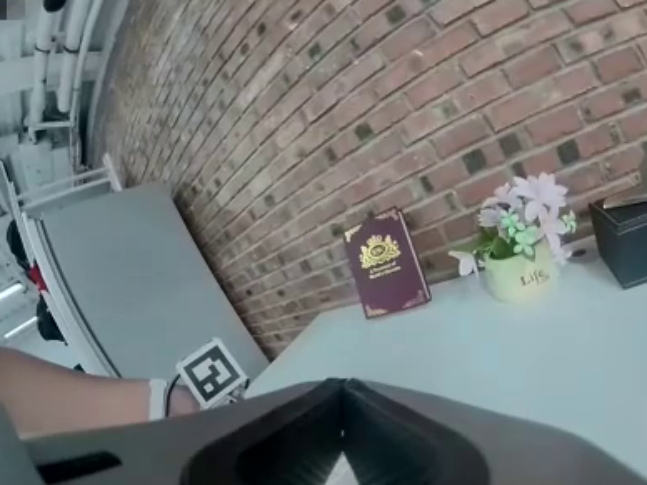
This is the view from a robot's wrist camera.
Quick check: the book at (381, 252) wider than 4 inches?
Answer: yes
Can you tell how far the flower pot at (517, 279) is from the camera?
Answer: 14 inches
real length of the book at (381, 252)?
Answer: 8 inches
